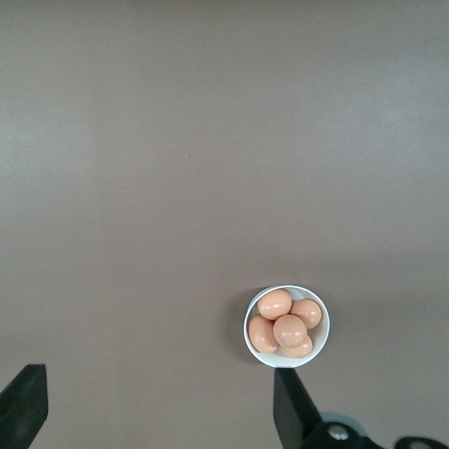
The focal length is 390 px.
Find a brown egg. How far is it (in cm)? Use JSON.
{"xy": [274, 305], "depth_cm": 52.7}
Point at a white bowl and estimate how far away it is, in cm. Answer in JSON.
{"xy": [319, 333], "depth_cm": 54.6}
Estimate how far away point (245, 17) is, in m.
0.521
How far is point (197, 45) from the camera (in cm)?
52.4
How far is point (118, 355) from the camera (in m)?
0.575
